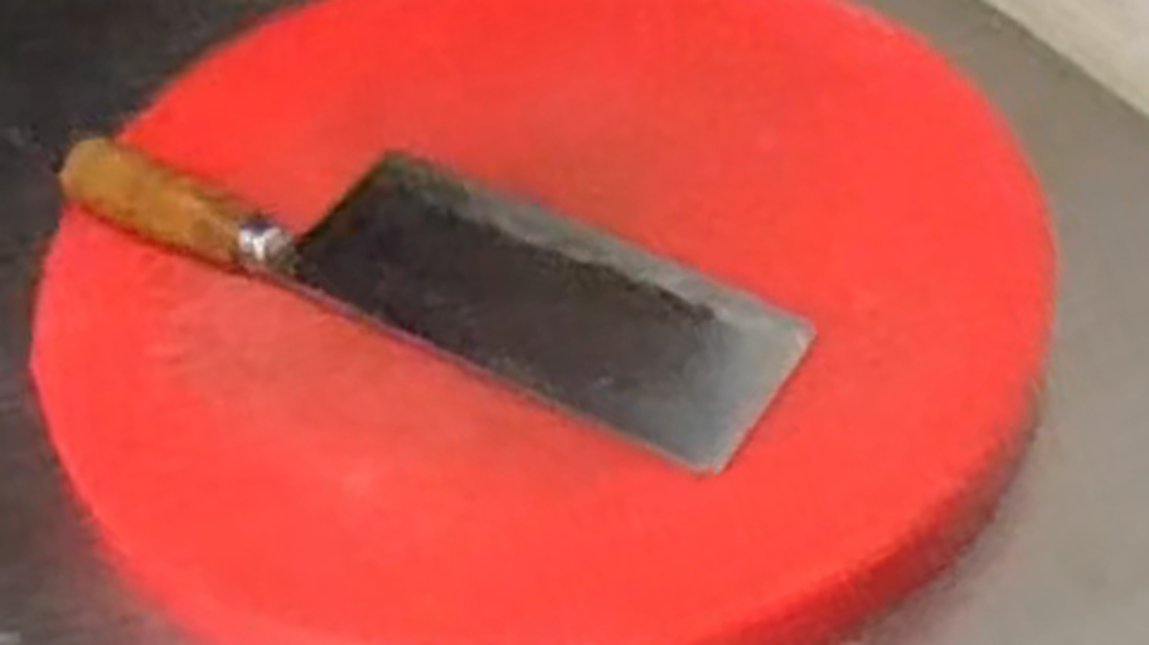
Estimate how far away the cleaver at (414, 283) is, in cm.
74.2
